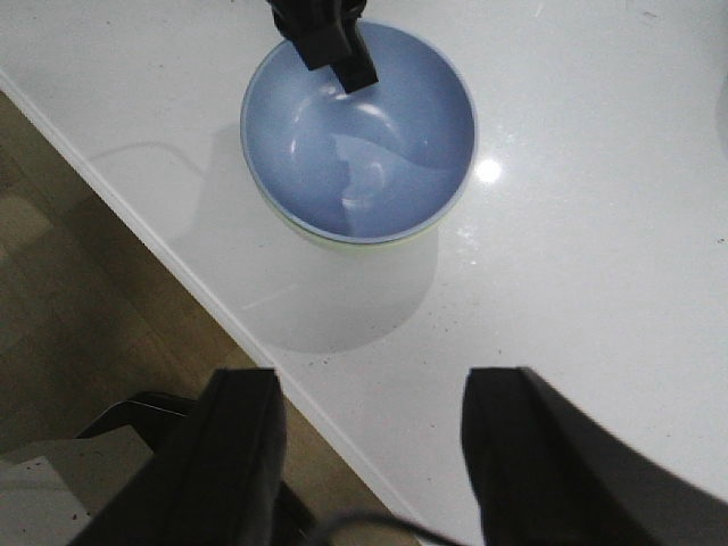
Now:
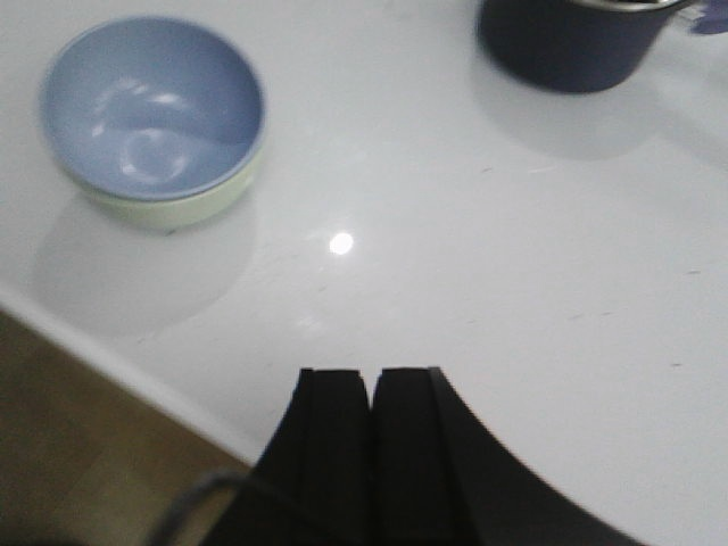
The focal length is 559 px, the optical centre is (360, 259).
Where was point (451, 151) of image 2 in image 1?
[687, 210]
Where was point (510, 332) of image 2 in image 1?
[707, 462]
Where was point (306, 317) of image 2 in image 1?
hidden
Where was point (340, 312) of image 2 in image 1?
hidden
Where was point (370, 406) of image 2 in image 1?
on the gripper
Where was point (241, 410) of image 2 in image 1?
[392, 470]
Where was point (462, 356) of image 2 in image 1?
hidden
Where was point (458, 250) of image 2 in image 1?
[668, 344]
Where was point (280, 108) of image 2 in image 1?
[493, 119]
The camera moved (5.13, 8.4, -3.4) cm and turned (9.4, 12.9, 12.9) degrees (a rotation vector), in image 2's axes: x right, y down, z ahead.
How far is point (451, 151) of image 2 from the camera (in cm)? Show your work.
In image 1: (687, 210)
Lens distortion: small
Corrected for the turn = (687, 210) rotated by (-9.4, -12.9, -12.9) degrees = (527, 251)
Shift in y = 251 - 151 = 100 px
Pixels from centre = 251 - 259 = -8 px
Depth = (focal length · move down - pixels from centre · move ahead) / shift = (559 · 8.4 - (-8) · (-3.4)) / 100 = (4695.6 - 27.2) / 100 = 4668.4 / 100 = 46.7 cm
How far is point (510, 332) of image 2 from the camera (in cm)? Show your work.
In image 1: (707, 462)
Lens distortion: small
Corrected for the turn = (707, 462) rotated by (-9.4, -12.9, -12.9) degrees = (610, 475)
Shift in y = 475 - 332 = 143 px
Pixels from centre = 475 - 259 = 216 px
Depth = (focal length · move down - pixels from centre · move ahead) / shift = (559 · 8.4 - 216 · (-3.4)) / 143 = (4695.6 - (-734.4)) / 143 = 5430 / 143 = 38.0 cm
